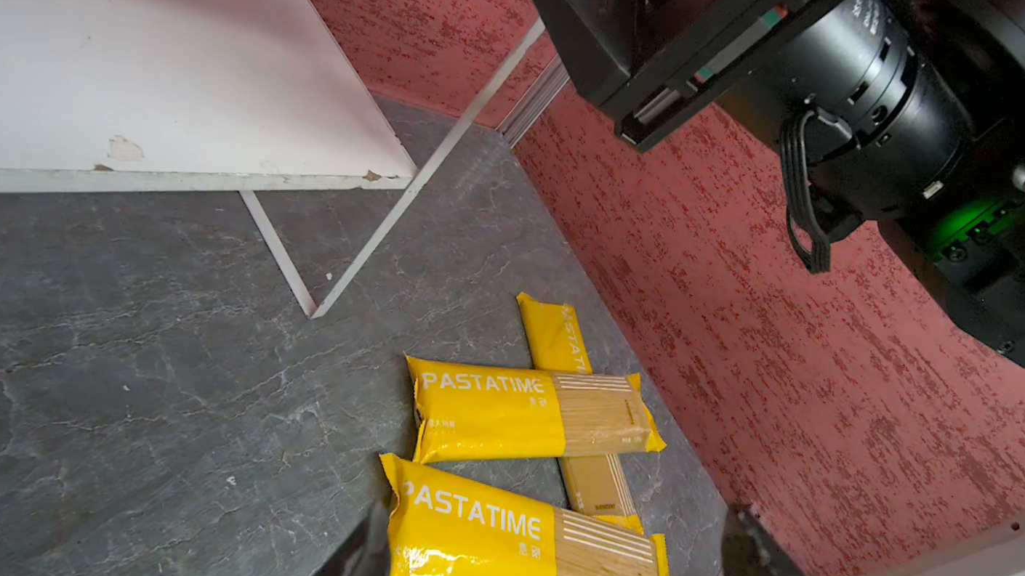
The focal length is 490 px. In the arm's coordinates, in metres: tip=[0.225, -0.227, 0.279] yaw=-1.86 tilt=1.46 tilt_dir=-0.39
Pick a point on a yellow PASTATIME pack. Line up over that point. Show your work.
Yellow PASTATIME pack: at (597, 487)
Where the gripper would land: below the image
Error right in the image ≈ 0.277 m
Error up in the image ≈ 0.233 m
Image right, in the arm's axes = (cos(yaw), sin(yaw)) = (cos(-1.86), sin(-1.86)) = (-0.285, -0.958)
Image up, in the arm's axes = (-sin(yaw), cos(yaw)) = (0.958, -0.285)
Move = error right · image right + error up · image up = 0.277 · (-0.285, -0.958) + 0.233 · (0.958, -0.285) = (0.144, -0.332) m
Target = tip + move = (0.225, -0.227) + (0.144, -0.332) = (0.369, -0.559) m
Length of the move = √(0.144² + (-0.332)²) = 0.362 m
Lined up to begin with (within 0.02 m)? 0.362 ≥ 0.02, so no
